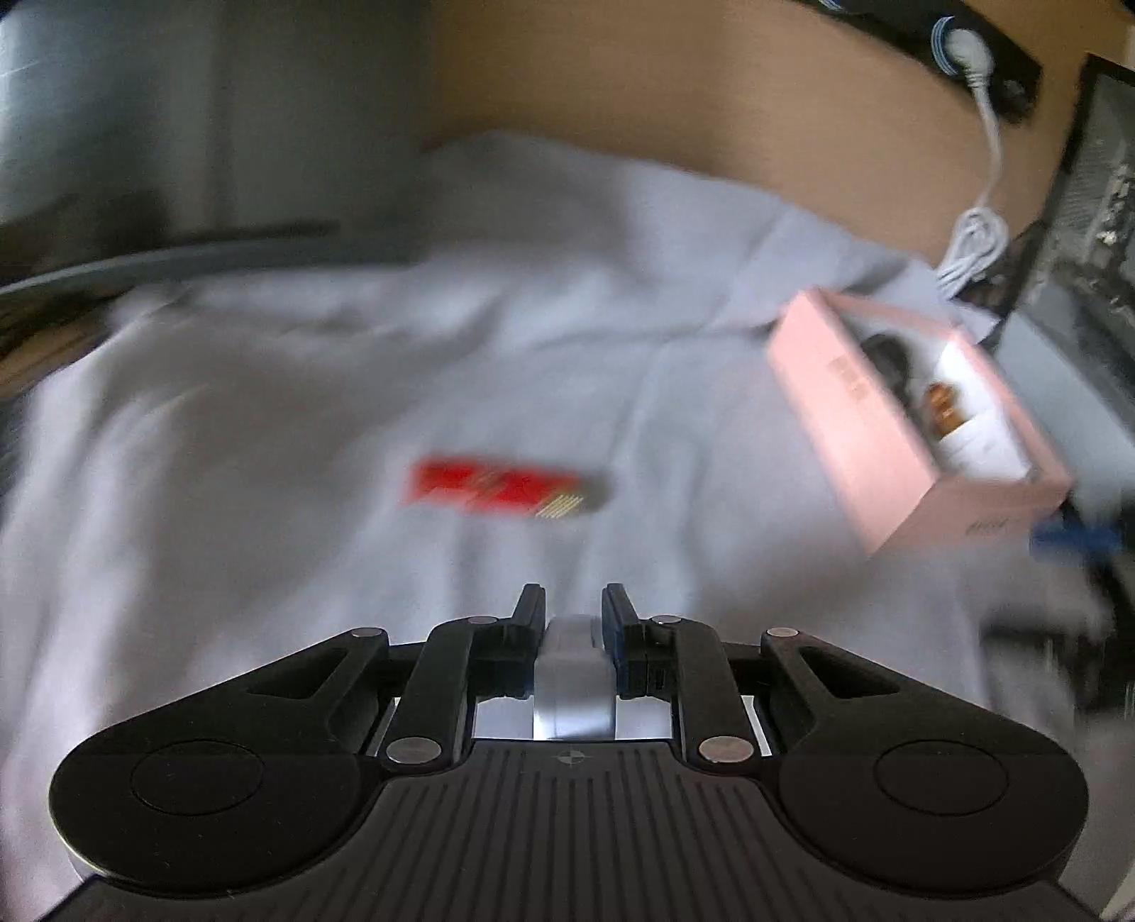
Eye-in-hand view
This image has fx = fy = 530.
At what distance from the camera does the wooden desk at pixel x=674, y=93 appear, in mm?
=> 319 millimetres
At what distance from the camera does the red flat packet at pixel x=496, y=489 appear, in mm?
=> 255 millimetres
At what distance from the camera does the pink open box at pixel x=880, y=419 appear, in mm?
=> 274 millimetres
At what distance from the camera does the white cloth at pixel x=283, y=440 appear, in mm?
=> 244 millimetres
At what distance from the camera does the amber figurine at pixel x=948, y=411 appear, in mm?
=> 361 millimetres
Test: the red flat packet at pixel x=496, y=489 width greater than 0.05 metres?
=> No
